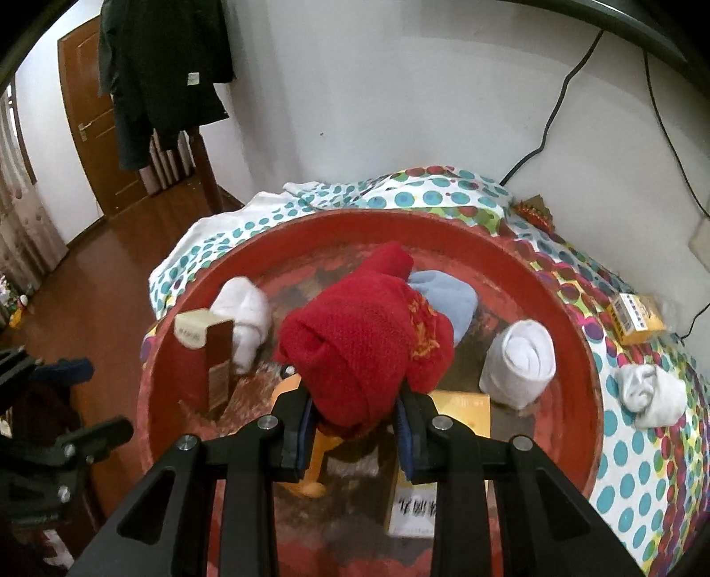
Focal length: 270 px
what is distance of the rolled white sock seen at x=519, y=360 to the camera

0.140 m

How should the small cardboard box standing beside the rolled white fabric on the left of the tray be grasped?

It should be gripped gently by its opposite sides so that the cardboard is not crushed.

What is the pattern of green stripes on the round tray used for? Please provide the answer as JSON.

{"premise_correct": false, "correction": "The round tray has no green stripes; it is red with dark, worn-looking areas."}

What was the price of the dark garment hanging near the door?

The photo cannot show this.

